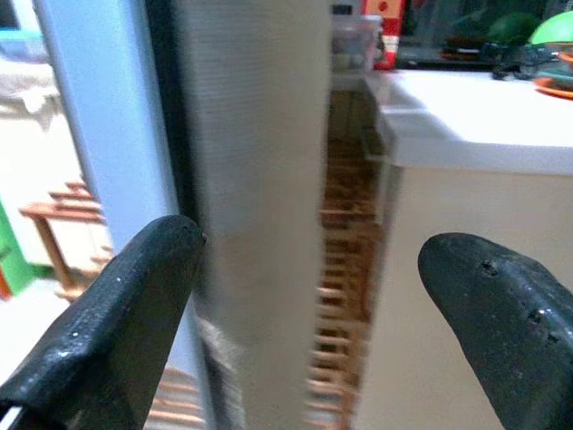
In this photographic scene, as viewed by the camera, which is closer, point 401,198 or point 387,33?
point 401,198

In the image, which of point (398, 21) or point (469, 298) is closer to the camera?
point (469, 298)

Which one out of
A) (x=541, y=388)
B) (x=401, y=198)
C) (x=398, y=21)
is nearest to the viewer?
(x=541, y=388)

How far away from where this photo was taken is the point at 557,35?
806 millimetres

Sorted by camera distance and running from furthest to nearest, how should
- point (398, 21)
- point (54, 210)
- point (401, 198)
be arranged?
1. point (398, 21)
2. point (54, 210)
3. point (401, 198)

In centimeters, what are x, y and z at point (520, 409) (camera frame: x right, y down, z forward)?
(4.3, 3.6, 6.8)

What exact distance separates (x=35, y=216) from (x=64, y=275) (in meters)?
0.14

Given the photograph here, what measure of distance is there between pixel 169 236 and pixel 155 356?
26 millimetres

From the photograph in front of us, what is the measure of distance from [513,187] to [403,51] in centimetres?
70.2

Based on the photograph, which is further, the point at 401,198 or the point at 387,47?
the point at 387,47

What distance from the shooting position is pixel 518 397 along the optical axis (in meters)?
0.07

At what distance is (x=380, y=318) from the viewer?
567 mm

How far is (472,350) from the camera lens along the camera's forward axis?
8.1 centimetres

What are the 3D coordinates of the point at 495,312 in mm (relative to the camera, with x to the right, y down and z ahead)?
(41, 19, 72)

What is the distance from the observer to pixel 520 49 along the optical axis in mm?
839

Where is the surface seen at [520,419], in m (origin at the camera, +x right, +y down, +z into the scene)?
(0.043, 0.037, 0.068)

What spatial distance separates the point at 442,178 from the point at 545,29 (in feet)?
2.25

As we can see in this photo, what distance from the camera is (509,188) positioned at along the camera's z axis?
419 mm

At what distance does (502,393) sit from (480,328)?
0.01 metres

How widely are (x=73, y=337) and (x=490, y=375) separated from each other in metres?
0.08

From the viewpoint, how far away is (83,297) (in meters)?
0.07

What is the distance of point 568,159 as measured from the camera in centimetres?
39.1

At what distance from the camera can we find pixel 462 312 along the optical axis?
0.08 m
